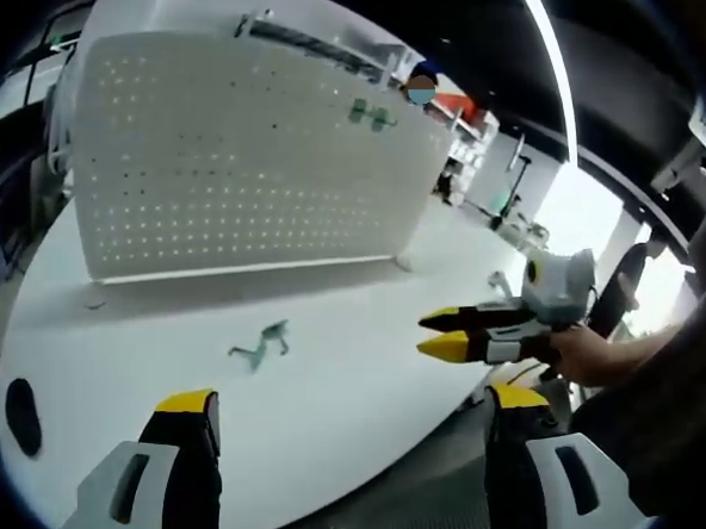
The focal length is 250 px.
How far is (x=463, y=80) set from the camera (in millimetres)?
2989

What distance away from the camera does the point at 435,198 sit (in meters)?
1.877

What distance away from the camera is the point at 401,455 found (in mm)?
240

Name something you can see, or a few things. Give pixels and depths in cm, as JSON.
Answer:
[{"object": "white pegboard", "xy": [237, 161], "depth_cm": 30.7}, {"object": "green hook assembly", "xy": [261, 341], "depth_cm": 32.0}, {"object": "white table", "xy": [357, 328], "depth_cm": 41.1}]

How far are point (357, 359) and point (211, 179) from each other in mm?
333

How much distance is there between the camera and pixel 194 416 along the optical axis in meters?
0.065

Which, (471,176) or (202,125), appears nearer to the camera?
(202,125)

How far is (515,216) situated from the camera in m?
3.455

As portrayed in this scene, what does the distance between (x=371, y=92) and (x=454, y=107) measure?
4.278m

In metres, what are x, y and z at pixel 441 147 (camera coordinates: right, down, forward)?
(0.208, -0.275, 0.522)

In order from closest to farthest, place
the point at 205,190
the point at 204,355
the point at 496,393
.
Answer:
the point at 496,393
the point at 204,355
the point at 205,190

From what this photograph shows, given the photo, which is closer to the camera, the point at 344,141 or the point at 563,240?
the point at 344,141

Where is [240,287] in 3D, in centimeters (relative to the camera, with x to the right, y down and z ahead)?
(-18.6, 3.7, 38.9)

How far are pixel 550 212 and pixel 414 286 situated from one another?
497.2 centimetres

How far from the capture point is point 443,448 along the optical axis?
0.853ft

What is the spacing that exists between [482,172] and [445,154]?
493.4 centimetres

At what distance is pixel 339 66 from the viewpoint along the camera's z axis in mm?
2288

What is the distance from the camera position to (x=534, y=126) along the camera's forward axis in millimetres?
3279
